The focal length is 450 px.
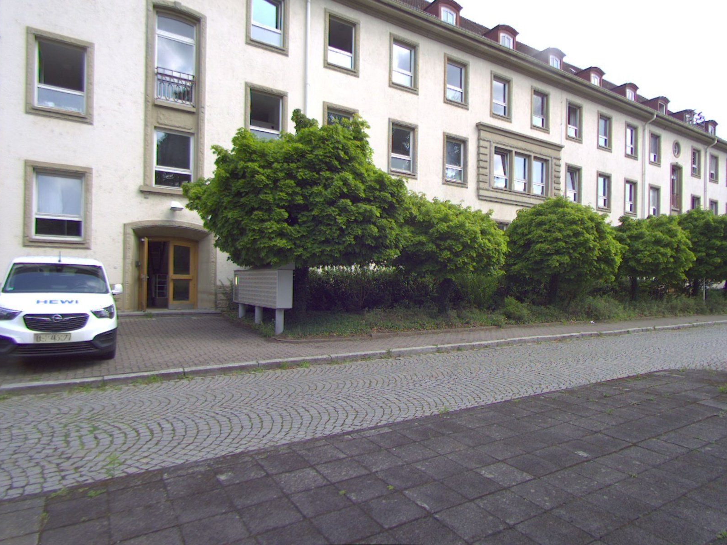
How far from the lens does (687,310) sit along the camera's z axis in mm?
20843

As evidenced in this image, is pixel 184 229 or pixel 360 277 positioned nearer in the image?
pixel 184 229

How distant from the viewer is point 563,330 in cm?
1364

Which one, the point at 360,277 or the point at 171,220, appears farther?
the point at 360,277

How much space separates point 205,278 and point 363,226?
22.9 feet

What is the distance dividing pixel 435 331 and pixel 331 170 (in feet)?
17.0

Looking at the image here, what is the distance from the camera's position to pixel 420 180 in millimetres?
19469

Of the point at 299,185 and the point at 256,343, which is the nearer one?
the point at 256,343

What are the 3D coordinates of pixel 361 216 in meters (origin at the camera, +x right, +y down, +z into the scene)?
(-0.05, -1.25, 10.46)

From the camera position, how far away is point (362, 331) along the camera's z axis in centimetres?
1172

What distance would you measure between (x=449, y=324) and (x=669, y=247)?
1254cm

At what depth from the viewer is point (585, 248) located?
51.2 feet

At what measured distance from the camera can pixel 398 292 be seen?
1712 centimetres

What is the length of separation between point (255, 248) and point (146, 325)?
12.1 ft

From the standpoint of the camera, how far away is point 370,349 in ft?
32.1

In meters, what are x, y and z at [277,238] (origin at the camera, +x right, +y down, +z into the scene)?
(-1.91, -0.72, 9.98)

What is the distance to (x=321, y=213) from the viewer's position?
33.4 feet

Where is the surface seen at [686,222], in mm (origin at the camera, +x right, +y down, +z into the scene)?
(16277, -2409, 22143)

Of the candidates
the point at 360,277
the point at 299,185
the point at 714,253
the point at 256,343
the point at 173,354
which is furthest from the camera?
the point at 714,253

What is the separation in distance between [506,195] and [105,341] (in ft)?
62.1

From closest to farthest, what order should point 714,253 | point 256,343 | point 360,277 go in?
point 256,343
point 360,277
point 714,253

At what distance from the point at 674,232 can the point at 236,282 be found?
18712 mm

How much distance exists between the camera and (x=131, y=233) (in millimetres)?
13907
